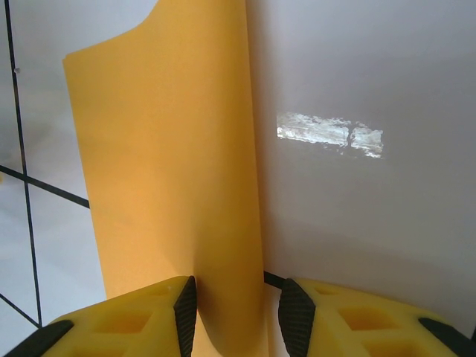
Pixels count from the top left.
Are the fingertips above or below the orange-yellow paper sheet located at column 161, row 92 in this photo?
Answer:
Below.
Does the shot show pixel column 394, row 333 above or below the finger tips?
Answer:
Below.
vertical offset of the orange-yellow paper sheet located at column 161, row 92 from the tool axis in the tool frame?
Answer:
Up: 56 millimeters.
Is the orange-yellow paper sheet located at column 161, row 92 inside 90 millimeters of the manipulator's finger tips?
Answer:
Yes.
